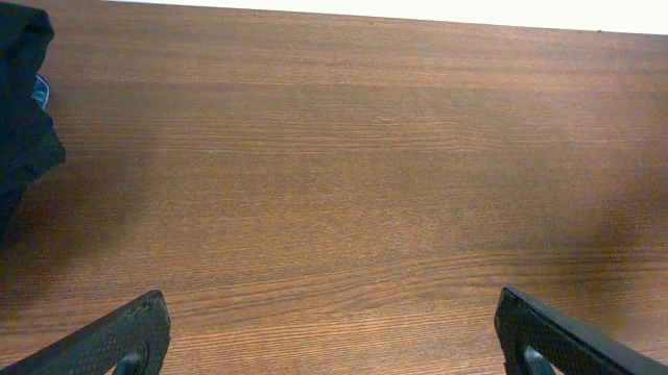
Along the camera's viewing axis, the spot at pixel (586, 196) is 410 millimetres out.
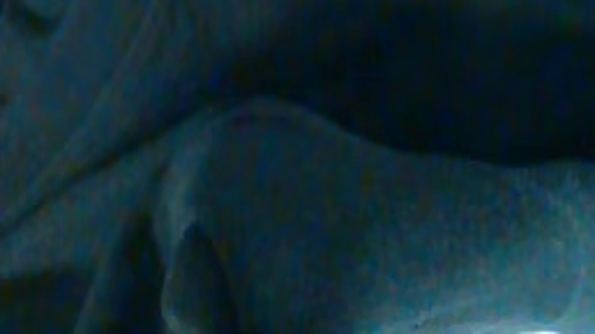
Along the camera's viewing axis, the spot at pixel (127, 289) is 179 millimetres out.
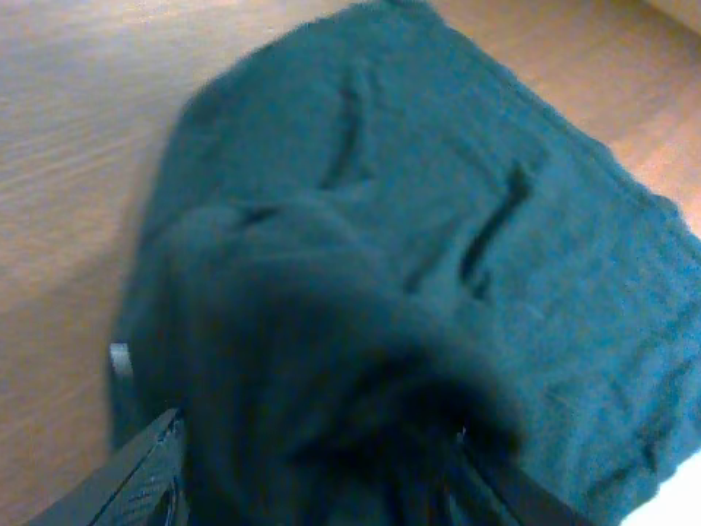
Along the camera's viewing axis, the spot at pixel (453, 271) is 268 millimetres out.
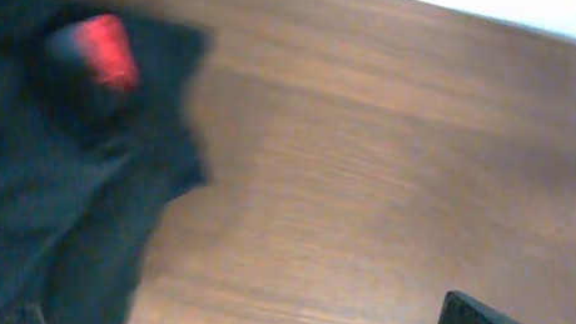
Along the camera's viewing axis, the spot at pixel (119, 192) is 330 millimetres out.
